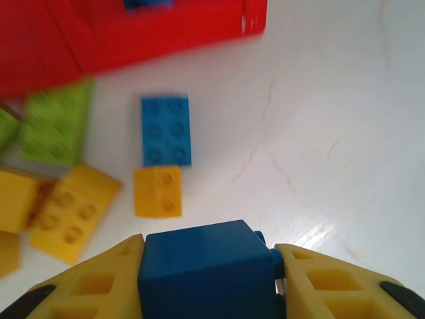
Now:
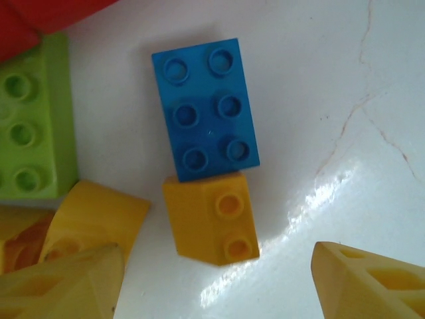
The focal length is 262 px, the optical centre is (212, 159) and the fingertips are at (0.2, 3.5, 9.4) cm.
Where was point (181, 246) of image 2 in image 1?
[137, 207]
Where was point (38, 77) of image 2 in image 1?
[77, 98]
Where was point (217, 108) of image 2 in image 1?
[171, 130]
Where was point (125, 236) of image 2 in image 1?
[103, 198]
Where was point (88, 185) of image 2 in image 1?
[87, 166]
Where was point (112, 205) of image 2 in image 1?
[99, 179]
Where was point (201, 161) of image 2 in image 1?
[157, 157]
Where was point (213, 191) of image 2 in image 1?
[160, 171]
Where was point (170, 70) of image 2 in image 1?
[149, 107]
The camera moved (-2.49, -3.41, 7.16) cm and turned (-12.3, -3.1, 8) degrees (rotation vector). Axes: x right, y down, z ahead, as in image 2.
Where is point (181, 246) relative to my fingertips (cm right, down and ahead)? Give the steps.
In image 1: (137, 207)
Lens distortion: small
Without the rotation = (137, 207) rotated by (12.3, 3.1, -8) degrees = (157, 159)
Parallax in y = 159 - 246 = -87 px
Pixels from centre = 159 - 159 = 0 px
Depth = (focal length * move down - pixels from centre * move ahead) / parallax = (262 * (-3.41) - 0 * 7.16) / (-87) = (-893.42 - 0) / (-87) = -893.42 / (-87) = 10.3 cm
Right of the camera = (x - centre x) * depth / focal length = (181 - 212) * 10.3 / 262 = -1.2 cm
Down from the camera = (y - centre y) * depth / focal length = (246 - 159) * 10.3 / 262 = 3.4 cm
From the fingertips = (right, down, depth) - fingertips = (-1.2, 3.4, 10.3) - (0.2, 3.5, 9.4) = (-1.4, -0.1, 0.9) cm
Between the fingers? maybe
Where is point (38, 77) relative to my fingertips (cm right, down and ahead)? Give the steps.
In image 1: (77, 98)
Lens distortion: small
Without the rotation = (77, 98) rotated by (12.3, 3.1, -8) degrees = (75, 57)
Parallax in x = 75 - 38 = 37 px
Pixels from centre = 75 - 212 = -137 px
Depth = (focal length * move right - pixels from centre * move ahead) / parallax = (262 * (-2.49) - (-137) * 7.16) / 37 = (-652.38 - (-980.92)) / 37 = 328.54 / 37 = 8.9 cm
Right of the camera = (x - centre x) * depth / focal length = (38 - 212) * 8.9 / 262 = -5.9 cm
Down from the camera = (y - centre y) * depth / focal length = (77 - 159) * 8.9 / 262 = -2.8 cm
From the fingertips = (right, down, depth) - fingertips = (-5.9, -2.8, 8.9) - (0.2, 3.5, 9.4) = (-6.1, -6.3, -0.5) cm
Between the fingers? no
